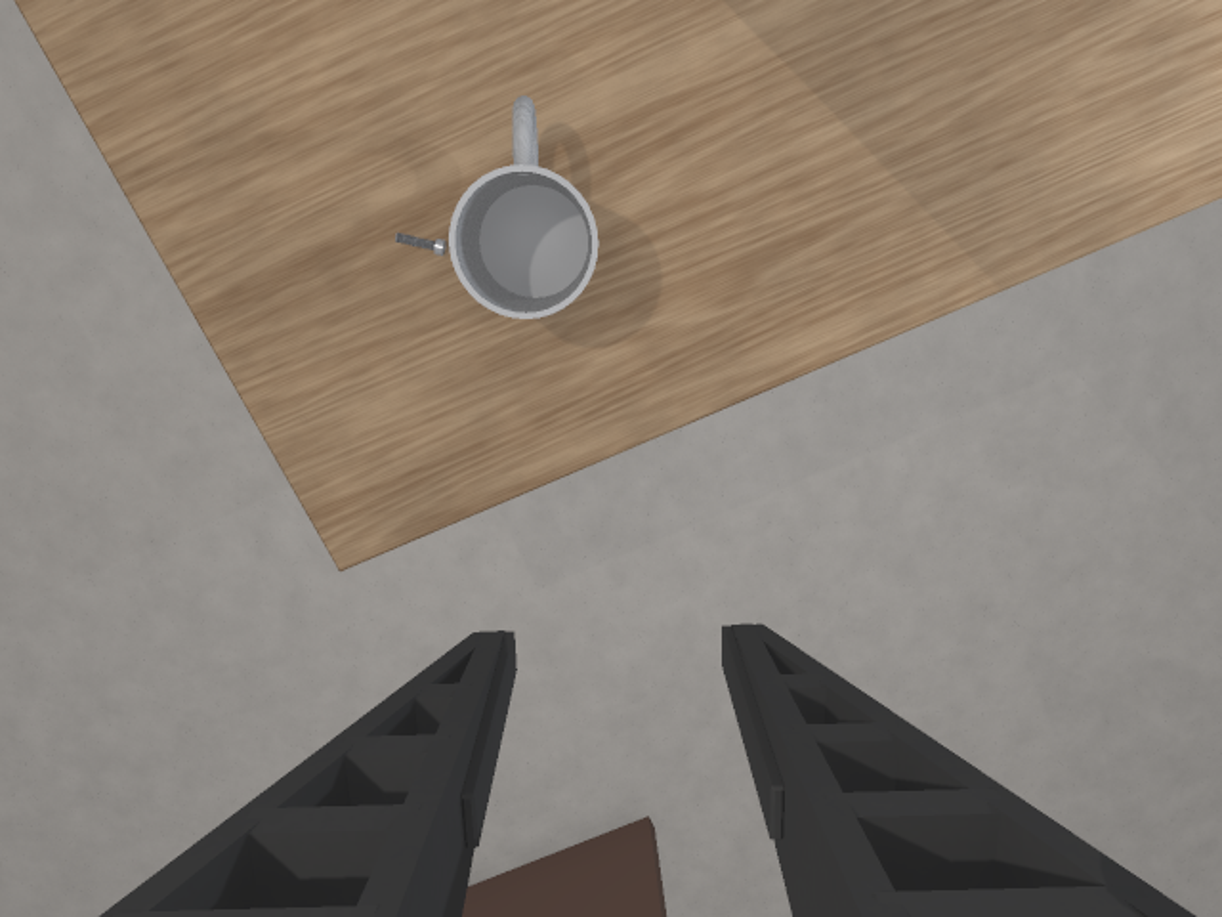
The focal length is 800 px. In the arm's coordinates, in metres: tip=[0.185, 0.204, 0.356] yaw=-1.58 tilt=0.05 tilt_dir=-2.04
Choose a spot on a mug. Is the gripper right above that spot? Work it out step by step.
Mug: pixel (524, 232)
Going straight down, the gripper lands at: (583, 326)
Gap right in the image ≈ -0.034 m
Gap up in the image ≈ 0.058 m
Image right, in the arm's axes = (cos(yaw), sin(yaw)) = (cos(-1.58), sin(-1.58)) = (-0.009, -1.000)
Image up, in the arm's axes = (-sin(yaw), cos(yaw)) = (1.000, -0.009)
Move = gap right × image right + gap up × image up = -0.034 × (-0.009, -1.000) + 0.058 × (1.000, -0.009) = (0.058, 0.033) m
Target = tip + move = (0.185, 0.204) + (0.058, 0.033) = (0.243, 0.237) m
Length of the move = √(0.058² + 0.033²) = 0.067 m
Lined up (within 0.02 m)? 0.067 ≥ 0.02, so no
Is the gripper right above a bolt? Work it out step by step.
Bolt: pixel (422, 243)
Going straight down, the gripper lands at: (583, 326)
Gap right in the image ≈ -0.093 m
Gap up in the image ≈ 0.052 m
Image right, in the arm's axes = (cos(yaw), sin(yaw)) = (cos(-1.58), sin(-1.58)) = (-0.009, -1.000)
Image up, in the arm's axes = (-sin(yaw), cos(yaw)) = (1.000, -0.009)
Move = gap right × image right + gap up × image up = -0.093 × (-0.009, -1.000) + 0.052 × (1.000, -0.009) = (0.053, 0.093) m
Target = tip + move = (0.185, 0.204) + (0.053, 0.093) = (0.238, 0.297) m
Length of the move = √(0.053² + 0.093²) = 0.107 m
Lined up (within 0.02 m)? 0.107 ≥ 0.02, so no
